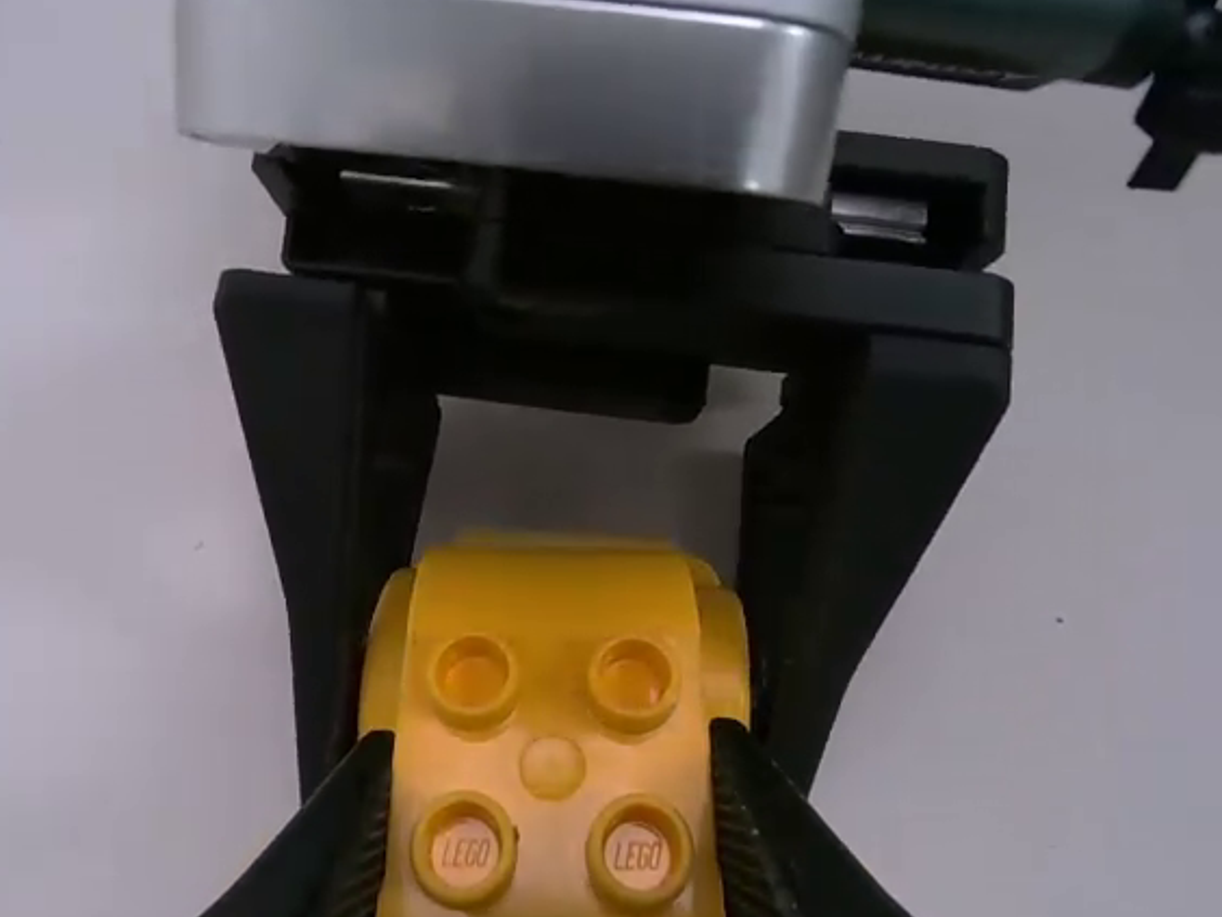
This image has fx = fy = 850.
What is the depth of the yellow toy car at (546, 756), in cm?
8.6
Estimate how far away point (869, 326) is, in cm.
9.9
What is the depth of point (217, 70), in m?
0.066
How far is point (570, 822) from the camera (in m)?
0.081
